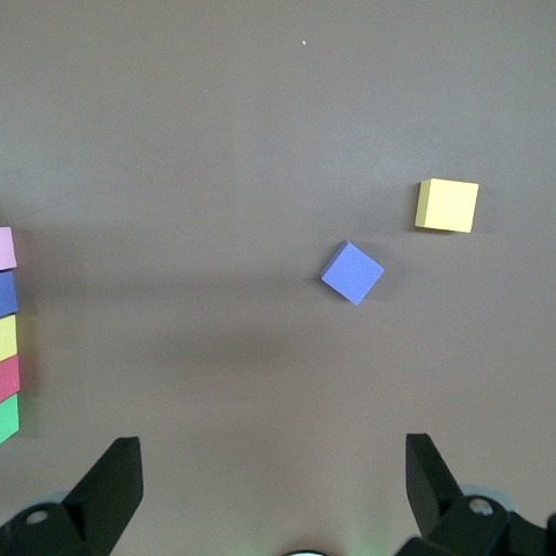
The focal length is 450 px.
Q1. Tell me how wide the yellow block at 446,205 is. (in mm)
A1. Around 73 mm

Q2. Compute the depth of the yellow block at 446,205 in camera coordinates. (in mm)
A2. Around 567 mm

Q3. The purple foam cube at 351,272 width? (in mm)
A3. Around 62 mm

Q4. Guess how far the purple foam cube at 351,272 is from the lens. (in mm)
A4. Around 586 mm

